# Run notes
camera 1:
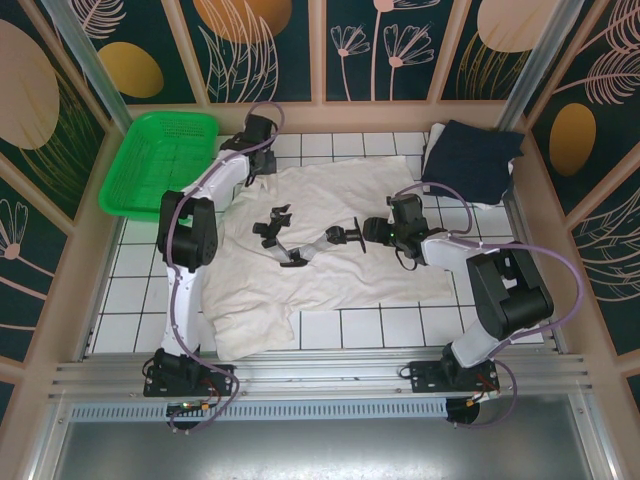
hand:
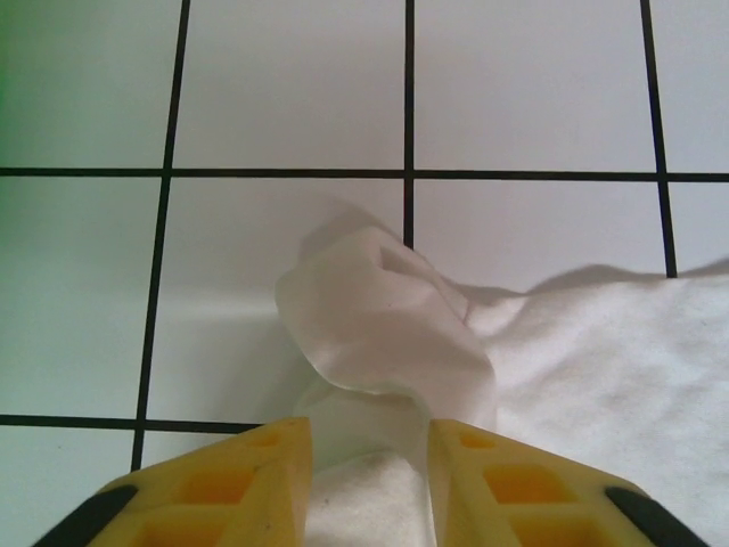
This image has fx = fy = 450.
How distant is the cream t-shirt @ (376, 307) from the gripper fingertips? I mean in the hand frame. 2.8 inches.
